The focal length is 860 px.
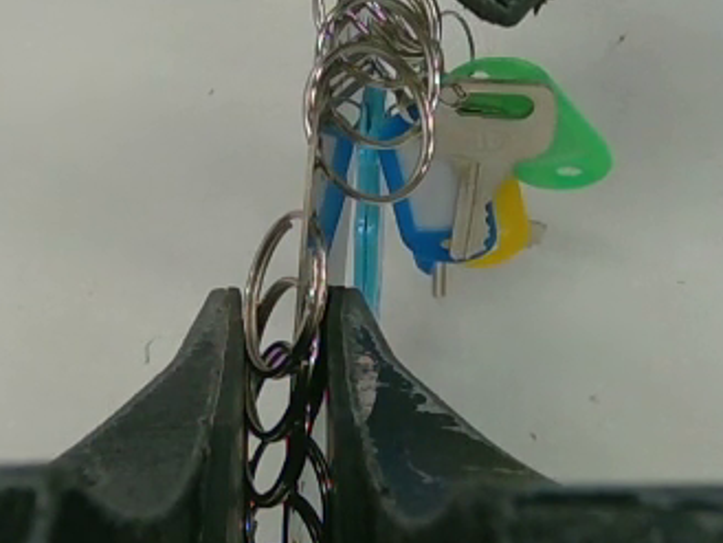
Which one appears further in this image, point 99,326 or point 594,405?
point 99,326

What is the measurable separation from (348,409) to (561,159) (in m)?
0.105

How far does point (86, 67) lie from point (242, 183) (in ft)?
0.415

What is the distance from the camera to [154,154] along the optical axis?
35.8 centimetres

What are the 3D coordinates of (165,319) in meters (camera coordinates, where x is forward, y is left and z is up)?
(0.312, 0.072, -0.017)

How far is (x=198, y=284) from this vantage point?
0.316 m

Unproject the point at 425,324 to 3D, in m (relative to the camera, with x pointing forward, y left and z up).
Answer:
(0.284, -0.020, -0.017)

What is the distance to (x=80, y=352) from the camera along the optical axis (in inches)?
12.35

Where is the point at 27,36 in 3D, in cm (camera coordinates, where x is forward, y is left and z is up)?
(43.0, 17.6, 12.3)

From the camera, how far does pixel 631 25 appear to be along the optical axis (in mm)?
327

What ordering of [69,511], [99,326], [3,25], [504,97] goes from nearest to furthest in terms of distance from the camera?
[69,511] < [504,97] < [99,326] < [3,25]

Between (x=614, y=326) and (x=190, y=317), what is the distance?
0.474 ft

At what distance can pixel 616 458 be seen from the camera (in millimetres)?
247

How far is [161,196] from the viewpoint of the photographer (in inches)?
13.54

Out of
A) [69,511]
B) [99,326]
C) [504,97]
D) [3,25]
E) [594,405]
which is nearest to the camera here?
[69,511]

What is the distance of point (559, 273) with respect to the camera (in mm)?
280

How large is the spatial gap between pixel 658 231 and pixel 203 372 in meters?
0.211

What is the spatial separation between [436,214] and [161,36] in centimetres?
25.6

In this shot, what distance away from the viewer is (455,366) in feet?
0.897

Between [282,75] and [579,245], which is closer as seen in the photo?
[579,245]

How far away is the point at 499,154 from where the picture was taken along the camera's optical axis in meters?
0.179

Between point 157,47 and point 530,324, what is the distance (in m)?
0.229
